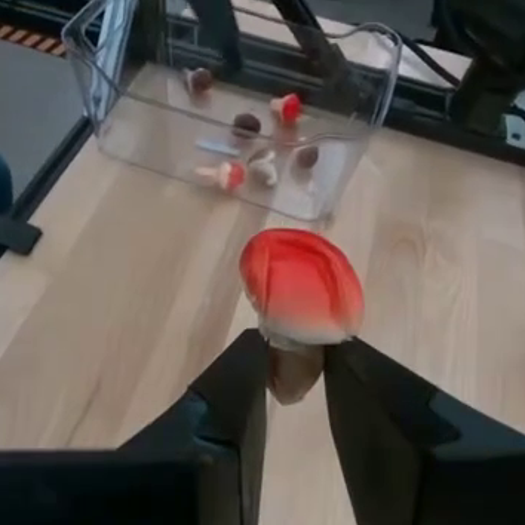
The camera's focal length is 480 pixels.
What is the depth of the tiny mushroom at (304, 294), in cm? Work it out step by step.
Physical span ≈ 2.9 cm
Edges: (288, 229), (322, 366)
Span in the image = √((322 − 288)² + (366 − 229)²) = 141 px
Distance = focal length × physical span ÷ span in the image = 480 × 2.9 ÷ 141 = 9.9 cm
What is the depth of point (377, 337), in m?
0.37
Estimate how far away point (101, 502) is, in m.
0.04
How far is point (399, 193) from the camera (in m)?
0.46
